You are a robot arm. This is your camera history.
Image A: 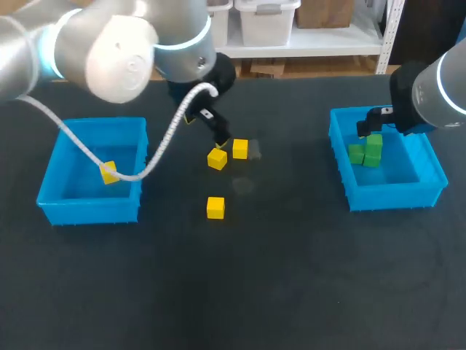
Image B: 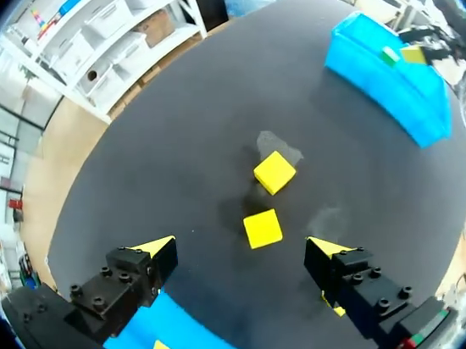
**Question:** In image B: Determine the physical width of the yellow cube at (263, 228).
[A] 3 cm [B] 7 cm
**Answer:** A

